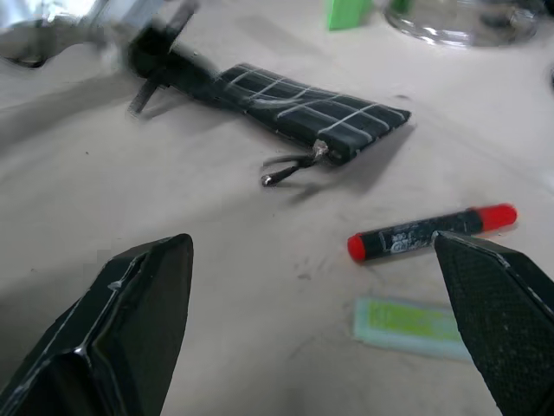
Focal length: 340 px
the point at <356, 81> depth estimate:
0.37 meters.
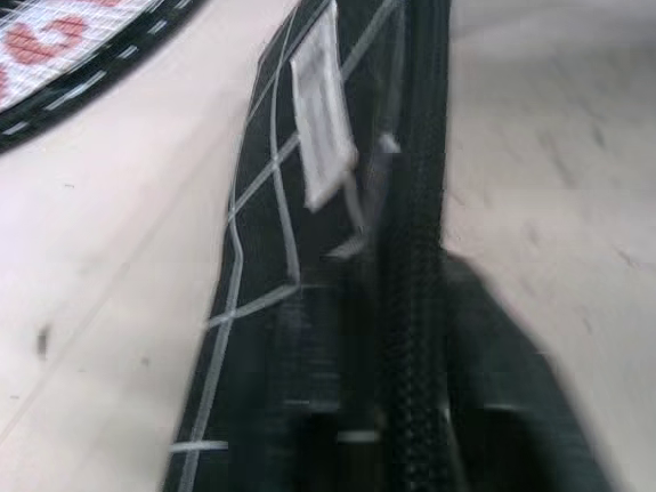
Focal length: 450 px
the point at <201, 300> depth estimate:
0.17 meters.
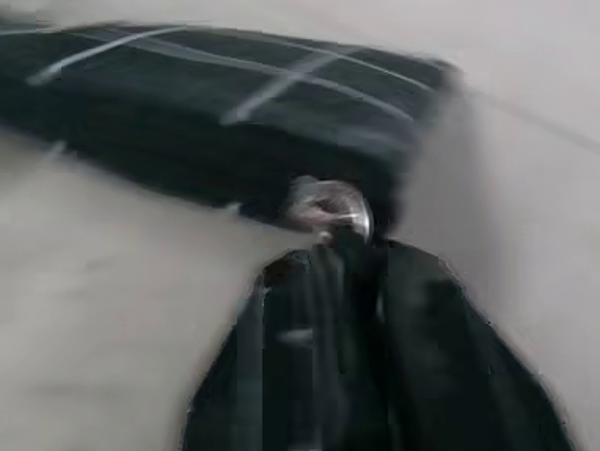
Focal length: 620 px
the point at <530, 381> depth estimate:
0.07 meters.
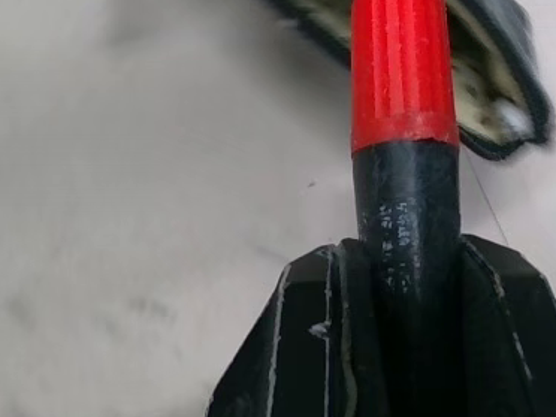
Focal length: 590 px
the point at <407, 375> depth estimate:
0.08 meters.
